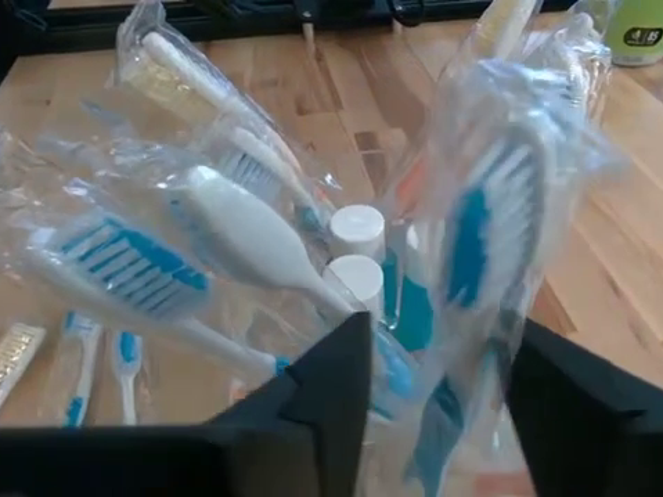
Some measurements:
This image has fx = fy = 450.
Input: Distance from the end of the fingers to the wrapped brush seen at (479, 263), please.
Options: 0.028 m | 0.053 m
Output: 0.028 m
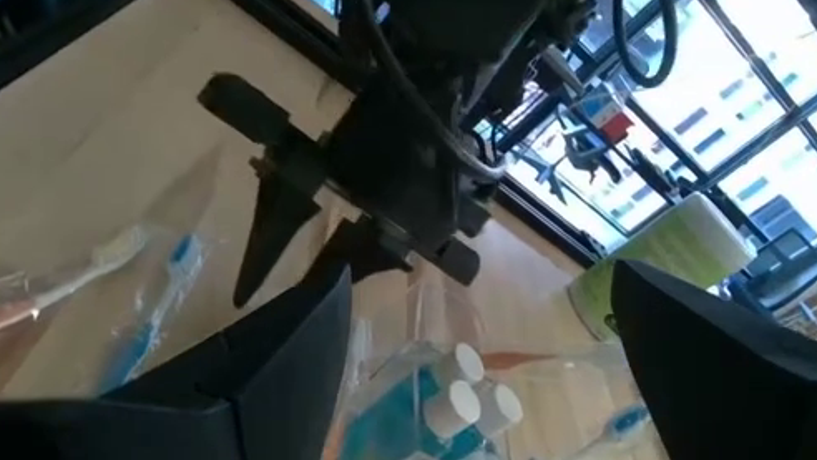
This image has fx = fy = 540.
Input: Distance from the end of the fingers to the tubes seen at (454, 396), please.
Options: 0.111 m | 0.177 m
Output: 0.177 m
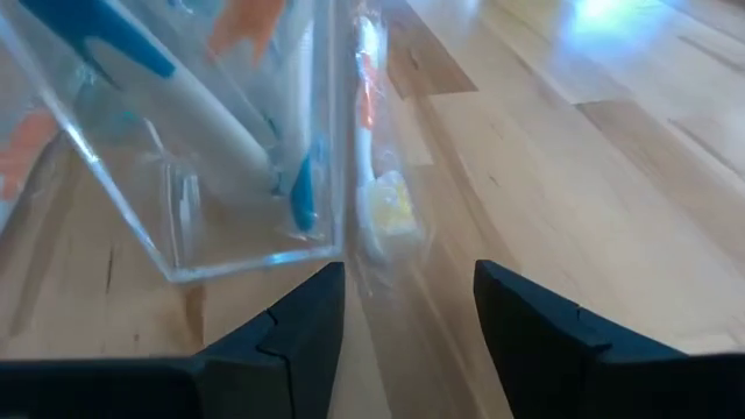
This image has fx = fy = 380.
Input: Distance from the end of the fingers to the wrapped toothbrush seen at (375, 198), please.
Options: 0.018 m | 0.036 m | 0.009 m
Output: 0.036 m
